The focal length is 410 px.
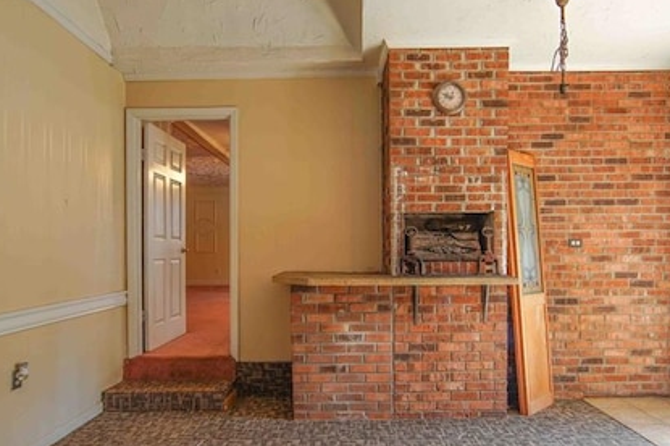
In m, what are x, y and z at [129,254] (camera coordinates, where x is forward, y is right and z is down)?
(3.58, -1.76, 0.28)

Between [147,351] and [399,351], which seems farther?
[147,351]

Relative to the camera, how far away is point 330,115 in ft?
11.7

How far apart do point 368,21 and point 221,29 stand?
122 cm

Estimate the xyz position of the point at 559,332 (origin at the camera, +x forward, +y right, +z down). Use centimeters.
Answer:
(326, 188, 91)

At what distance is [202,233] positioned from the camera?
31.5 ft

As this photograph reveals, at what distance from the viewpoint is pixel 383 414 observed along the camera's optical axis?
2.89 metres

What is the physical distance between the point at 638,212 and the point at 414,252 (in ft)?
6.54

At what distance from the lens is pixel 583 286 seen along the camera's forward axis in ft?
10.8

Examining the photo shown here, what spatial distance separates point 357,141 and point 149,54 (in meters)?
1.82

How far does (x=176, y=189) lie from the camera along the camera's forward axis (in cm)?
426

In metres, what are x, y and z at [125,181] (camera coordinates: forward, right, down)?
(3.62, -1.79, -0.34)

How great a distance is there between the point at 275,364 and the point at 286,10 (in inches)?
111

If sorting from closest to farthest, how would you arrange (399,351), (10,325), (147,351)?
(10,325)
(399,351)
(147,351)

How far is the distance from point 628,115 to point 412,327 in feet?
8.33

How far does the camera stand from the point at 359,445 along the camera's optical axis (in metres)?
2.49

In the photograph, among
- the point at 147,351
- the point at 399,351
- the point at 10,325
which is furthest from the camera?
the point at 147,351

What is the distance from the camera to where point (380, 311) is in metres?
2.98

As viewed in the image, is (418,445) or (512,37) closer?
(418,445)

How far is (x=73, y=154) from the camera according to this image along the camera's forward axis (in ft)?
9.79

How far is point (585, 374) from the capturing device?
10.6 ft

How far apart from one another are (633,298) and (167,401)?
384 cm

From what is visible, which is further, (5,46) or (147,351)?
(147,351)
